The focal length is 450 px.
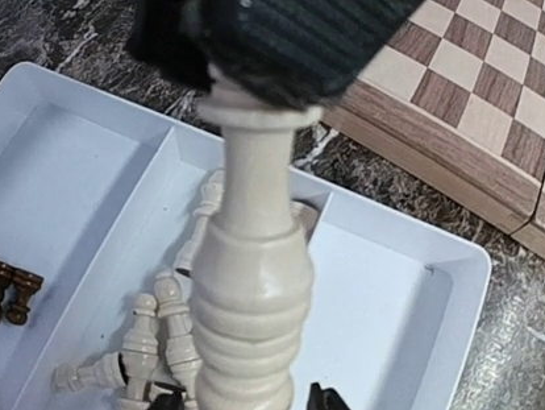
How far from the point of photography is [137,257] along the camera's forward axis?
21.4 cm

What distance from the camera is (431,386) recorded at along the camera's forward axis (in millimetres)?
188

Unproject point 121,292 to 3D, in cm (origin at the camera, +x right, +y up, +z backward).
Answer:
(-7.2, -4.3, -20.7)

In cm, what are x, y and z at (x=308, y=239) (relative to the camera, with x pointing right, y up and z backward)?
(1.8, -1.7, -22.0)

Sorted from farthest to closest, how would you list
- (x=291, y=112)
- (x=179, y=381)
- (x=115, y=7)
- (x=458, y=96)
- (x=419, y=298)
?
(x=115, y=7) → (x=458, y=96) → (x=419, y=298) → (x=179, y=381) → (x=291, y=112)

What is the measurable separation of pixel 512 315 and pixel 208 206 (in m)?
0.172

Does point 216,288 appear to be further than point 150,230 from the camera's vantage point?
No

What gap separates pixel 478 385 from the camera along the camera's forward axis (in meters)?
0.204

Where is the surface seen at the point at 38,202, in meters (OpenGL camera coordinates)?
(-0.125, 0.000, -0.220)

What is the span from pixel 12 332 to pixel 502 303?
25.4 cm

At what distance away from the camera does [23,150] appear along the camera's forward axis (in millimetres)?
230

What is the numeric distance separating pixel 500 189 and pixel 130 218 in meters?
0.187

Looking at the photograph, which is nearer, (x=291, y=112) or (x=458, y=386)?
(x=291, y=112)

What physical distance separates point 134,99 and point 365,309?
17.3 centimetres

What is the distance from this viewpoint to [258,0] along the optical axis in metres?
0.037

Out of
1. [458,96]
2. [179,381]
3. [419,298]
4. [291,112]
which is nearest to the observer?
[291,112]

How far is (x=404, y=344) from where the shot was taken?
0.208 m

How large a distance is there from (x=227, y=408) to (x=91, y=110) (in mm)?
201

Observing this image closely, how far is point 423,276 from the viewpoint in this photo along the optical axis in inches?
8.69

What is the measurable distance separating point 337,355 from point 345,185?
3.51 inches

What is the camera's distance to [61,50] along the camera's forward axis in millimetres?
264

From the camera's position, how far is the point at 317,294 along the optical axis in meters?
0.214
